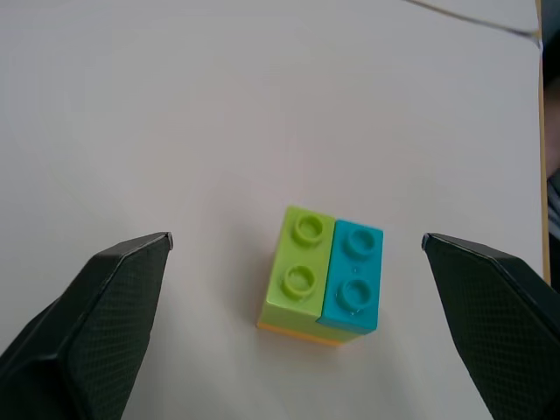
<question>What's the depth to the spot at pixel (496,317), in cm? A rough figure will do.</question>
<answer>7 cm</answer>
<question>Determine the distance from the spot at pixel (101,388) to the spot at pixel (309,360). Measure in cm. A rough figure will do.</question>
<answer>7 cm</answer>
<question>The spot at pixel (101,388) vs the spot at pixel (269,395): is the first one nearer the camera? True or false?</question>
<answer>True</answer>
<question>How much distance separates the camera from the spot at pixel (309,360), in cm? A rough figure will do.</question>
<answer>12 cm</answer>
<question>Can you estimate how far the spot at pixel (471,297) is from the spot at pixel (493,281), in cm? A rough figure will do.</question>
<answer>1 cm</answer>
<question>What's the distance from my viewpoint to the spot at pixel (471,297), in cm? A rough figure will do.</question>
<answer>8 cm</answer>
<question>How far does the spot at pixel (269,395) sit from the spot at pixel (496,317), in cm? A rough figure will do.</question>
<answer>7 cm</answer>
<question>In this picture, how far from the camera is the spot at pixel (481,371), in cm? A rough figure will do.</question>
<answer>7 cm</answer>
